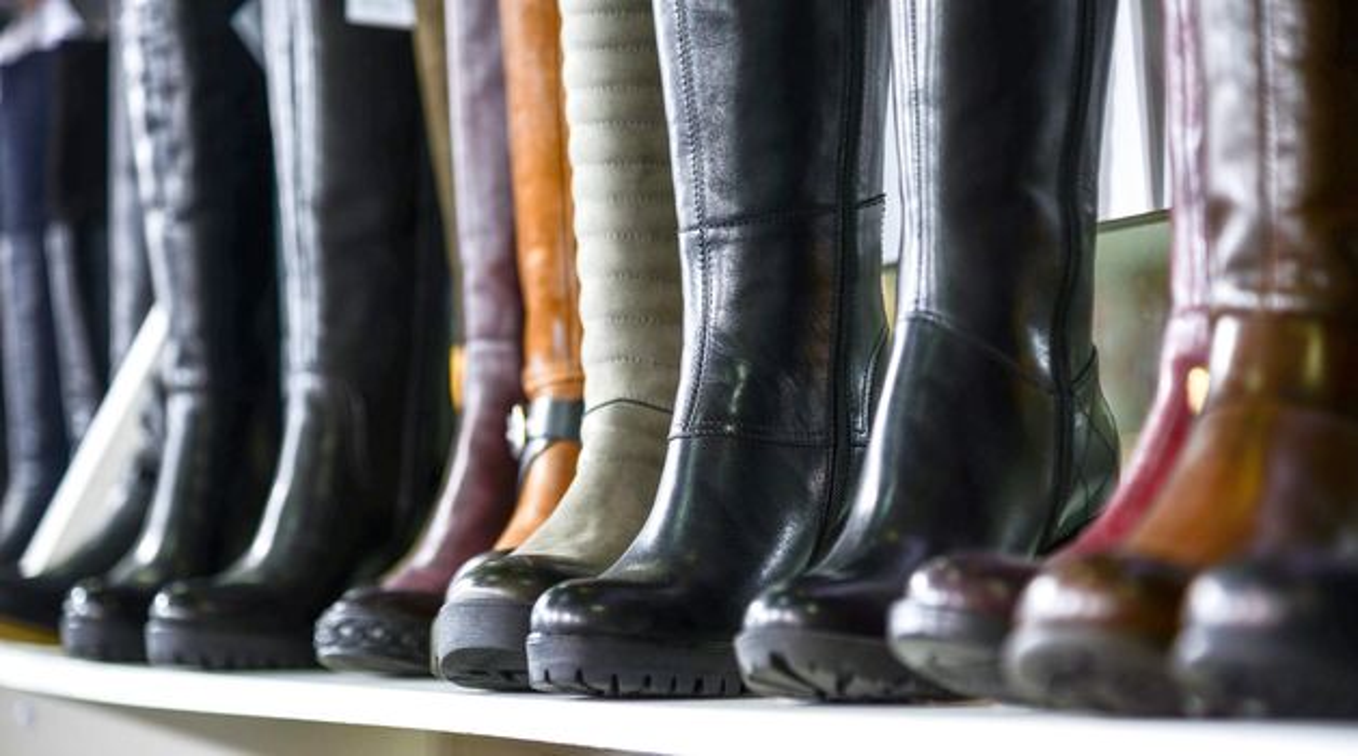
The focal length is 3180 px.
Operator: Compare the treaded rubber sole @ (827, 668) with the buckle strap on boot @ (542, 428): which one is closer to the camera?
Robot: treaded rubber sole
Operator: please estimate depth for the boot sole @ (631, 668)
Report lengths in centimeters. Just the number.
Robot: 176.3
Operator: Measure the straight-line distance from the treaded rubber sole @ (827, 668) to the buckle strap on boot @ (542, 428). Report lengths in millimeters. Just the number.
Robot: 628
